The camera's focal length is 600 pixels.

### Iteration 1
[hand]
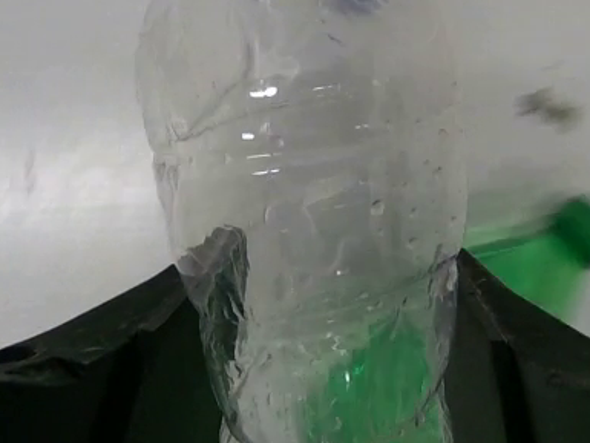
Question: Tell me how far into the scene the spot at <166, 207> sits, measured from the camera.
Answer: 28.2 cm


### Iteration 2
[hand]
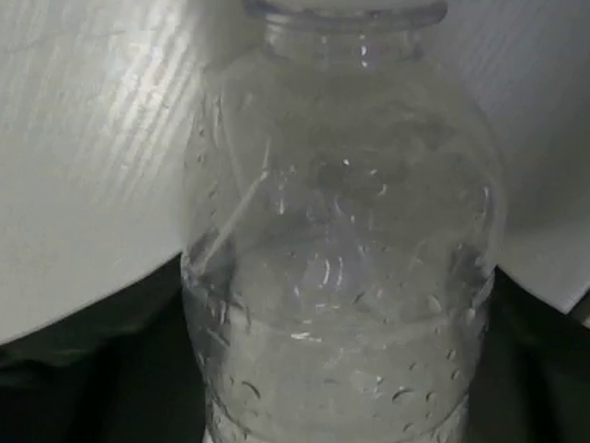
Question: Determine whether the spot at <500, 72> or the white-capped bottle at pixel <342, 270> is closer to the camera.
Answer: the white-capped bottle at pixel <342, 270>

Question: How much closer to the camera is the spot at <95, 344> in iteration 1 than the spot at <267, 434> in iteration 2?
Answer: 3.1 cm


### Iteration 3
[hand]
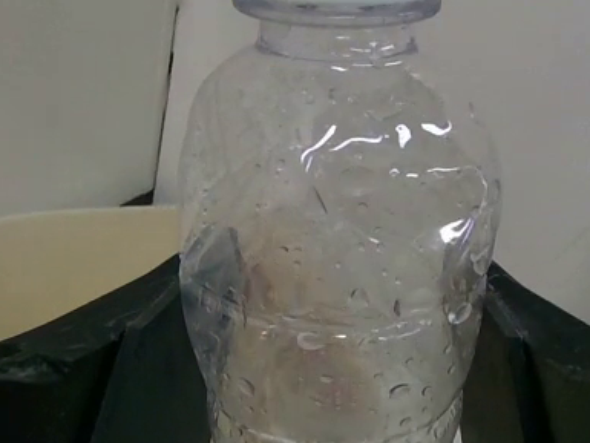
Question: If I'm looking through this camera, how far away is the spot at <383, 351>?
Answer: 9.5 cm

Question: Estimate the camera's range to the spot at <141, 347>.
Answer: 9.4 cm

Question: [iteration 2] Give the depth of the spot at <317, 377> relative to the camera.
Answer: 10.8 cm

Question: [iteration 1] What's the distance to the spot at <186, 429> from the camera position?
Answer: 10.9 cm

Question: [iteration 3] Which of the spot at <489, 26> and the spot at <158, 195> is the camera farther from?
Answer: the spot at <158, 195>

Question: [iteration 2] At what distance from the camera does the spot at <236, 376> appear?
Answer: 11.4 cm

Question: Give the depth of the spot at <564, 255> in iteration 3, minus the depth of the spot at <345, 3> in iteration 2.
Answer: 44.5 cm

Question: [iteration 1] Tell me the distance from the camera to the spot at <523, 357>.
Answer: 7.4 cm

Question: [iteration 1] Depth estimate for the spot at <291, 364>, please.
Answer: 12.3 cm

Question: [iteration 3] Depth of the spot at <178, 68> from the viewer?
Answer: 71.3 cm

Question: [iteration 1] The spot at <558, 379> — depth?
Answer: 6.0 cm

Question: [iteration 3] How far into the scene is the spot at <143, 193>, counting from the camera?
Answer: 82.6 cm

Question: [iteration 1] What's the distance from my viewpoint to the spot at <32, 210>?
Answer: 27.7 cm

